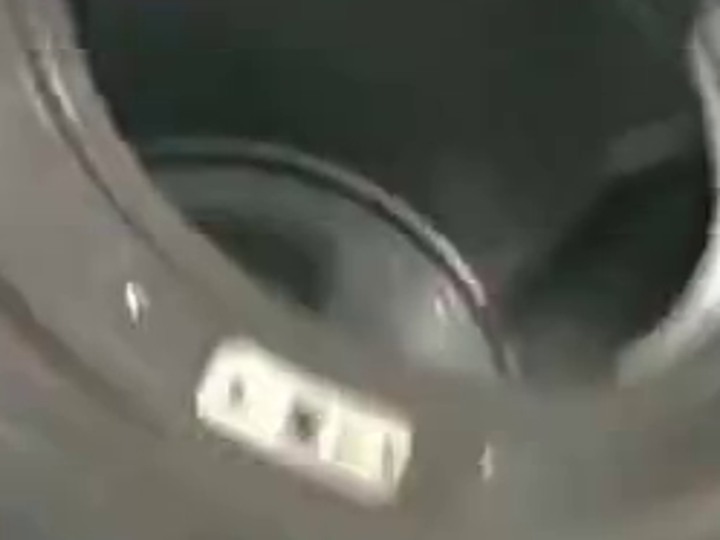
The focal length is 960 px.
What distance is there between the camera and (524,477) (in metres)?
0.396

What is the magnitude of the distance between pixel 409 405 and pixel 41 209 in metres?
0.158

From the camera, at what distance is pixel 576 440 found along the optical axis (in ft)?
1.343

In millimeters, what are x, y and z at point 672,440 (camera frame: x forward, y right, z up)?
(420, 143, -78)

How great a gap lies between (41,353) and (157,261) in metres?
0.057

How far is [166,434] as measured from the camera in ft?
1.206

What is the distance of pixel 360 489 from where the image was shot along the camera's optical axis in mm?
377

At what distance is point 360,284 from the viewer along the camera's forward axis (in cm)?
105.3

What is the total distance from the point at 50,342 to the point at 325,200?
69.2cm

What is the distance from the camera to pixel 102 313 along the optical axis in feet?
1.253

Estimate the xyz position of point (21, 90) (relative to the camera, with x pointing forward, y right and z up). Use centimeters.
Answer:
(41.2, -12.7, 6.8)

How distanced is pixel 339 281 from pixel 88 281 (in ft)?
2.194

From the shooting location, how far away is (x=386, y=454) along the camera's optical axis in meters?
0.386

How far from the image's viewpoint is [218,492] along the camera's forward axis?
362 millimetres

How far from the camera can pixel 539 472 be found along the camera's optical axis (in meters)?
0.398

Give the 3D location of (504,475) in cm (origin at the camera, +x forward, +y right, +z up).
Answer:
(39.4, 6.1, -8.6)
